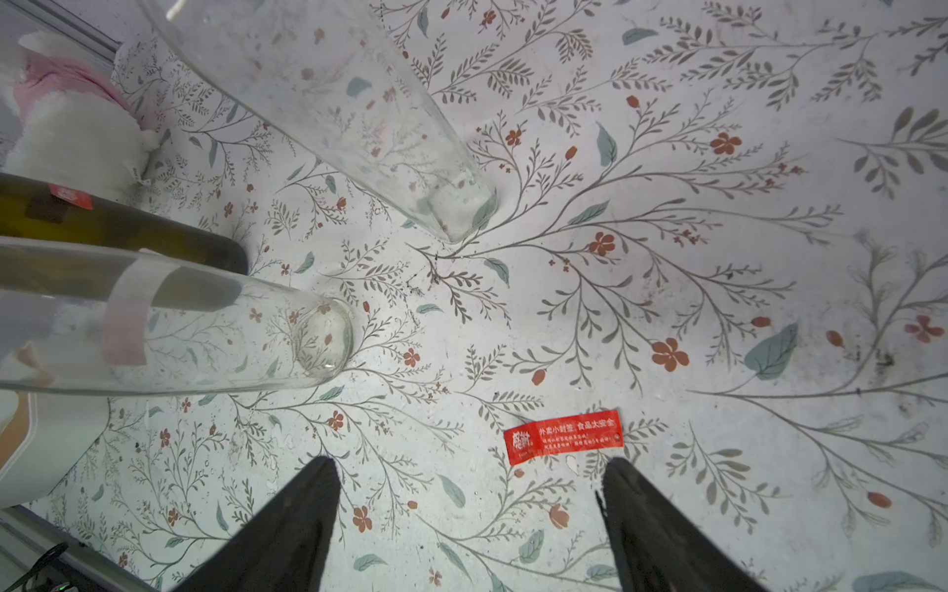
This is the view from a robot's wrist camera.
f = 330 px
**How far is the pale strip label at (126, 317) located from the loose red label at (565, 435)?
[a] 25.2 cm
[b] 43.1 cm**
[a]

